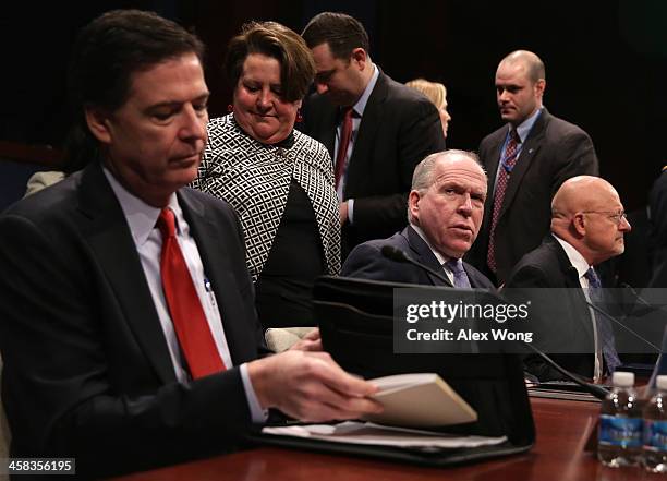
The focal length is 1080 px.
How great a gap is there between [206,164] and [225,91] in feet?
8.09

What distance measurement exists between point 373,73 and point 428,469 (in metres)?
2.76

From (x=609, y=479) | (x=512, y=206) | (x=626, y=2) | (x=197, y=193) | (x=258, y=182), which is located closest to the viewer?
(x=609, y=479)

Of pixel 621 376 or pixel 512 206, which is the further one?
pixel 512 206

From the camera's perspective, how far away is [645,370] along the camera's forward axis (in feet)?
10.6

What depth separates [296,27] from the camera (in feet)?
20.4

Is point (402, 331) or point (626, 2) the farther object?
point (626, 2)

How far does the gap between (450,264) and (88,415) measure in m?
1.88

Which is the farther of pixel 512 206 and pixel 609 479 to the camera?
pixel 512 206

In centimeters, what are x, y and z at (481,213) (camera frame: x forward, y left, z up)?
(349, -48, 9)

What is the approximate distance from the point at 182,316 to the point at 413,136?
2.29m

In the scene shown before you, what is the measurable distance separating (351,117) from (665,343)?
2.45m

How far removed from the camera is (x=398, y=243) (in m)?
3.27

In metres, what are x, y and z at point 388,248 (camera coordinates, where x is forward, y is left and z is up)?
(2.04, -0.10, -0.01)

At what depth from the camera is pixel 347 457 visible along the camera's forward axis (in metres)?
1.61

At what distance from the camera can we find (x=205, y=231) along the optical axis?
201cm

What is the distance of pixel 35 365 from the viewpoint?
1693 mm

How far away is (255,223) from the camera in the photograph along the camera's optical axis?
3.20m

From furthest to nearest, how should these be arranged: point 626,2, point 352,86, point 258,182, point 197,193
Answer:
point 626,2, point 352,86, point 258,182, point 197,193

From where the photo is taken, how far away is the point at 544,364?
3.33 metres

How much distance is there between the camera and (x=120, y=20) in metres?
1.83

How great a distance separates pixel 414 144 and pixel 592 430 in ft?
7.47

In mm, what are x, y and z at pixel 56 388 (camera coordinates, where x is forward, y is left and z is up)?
(1672, 431, -230)
